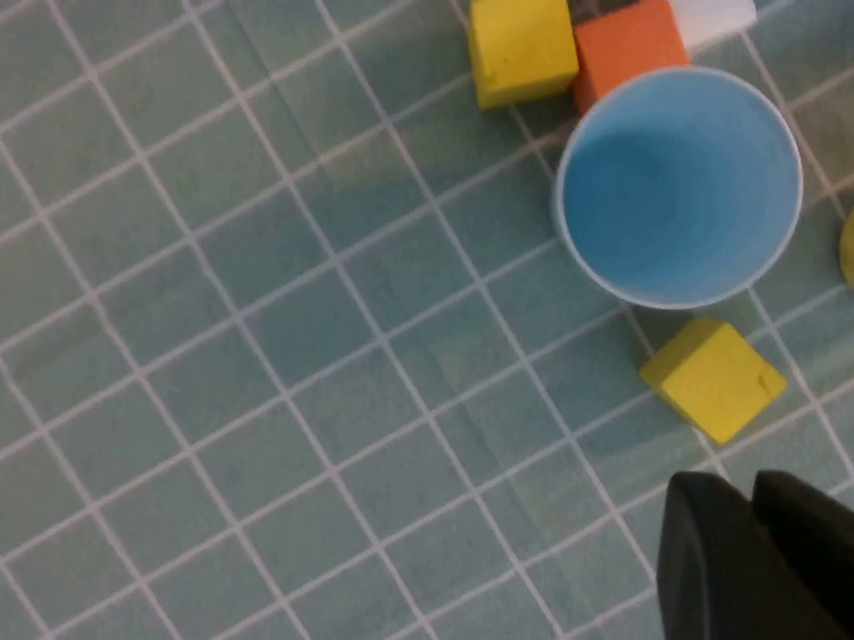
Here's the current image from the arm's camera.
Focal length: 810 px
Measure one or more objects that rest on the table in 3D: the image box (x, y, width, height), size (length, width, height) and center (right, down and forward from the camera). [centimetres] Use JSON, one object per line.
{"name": "yellow block", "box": [640, 317, 147, 127], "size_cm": [3.7, 3.7, 3.6], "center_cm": [11.0, 2.3, 32.4]}
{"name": "blue cup", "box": [552, 68, 251, 241], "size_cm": [7.5, 6.4, 7.7], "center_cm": [8.5, -4.7, 29.9]}

